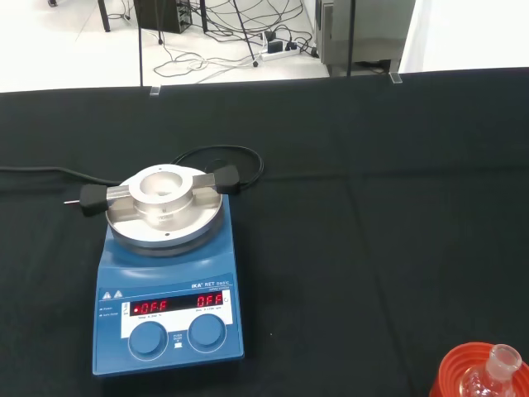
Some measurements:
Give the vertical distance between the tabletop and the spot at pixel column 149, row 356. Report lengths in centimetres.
About 2.8 cm
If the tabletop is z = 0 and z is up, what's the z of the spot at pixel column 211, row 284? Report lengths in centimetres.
About 4.4 cm
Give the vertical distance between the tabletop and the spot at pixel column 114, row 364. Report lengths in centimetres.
About 2.6 cm
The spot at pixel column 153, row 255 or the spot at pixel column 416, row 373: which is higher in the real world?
The spot at pixel column 153, row 255
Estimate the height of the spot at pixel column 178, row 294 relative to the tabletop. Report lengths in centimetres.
About 4.3 cm
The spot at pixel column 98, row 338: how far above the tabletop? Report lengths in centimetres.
About 3.4 cm
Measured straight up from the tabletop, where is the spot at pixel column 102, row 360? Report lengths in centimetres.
About 2.8 cm
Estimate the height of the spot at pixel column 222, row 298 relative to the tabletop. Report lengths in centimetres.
About 4.0 cm
